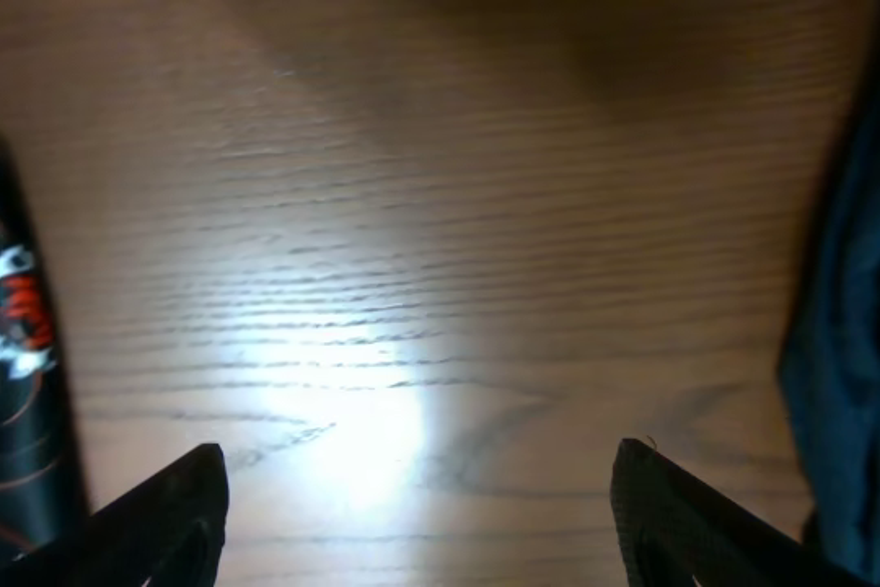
In this wrist-cam shot, is the navy cloth seen at 861,369 right of the fingers? (Y/N) Y
Teleop check — nudging the hand 200 mm forward, would it still be short of the navy cloth seen at 861,369? (Y/N) N
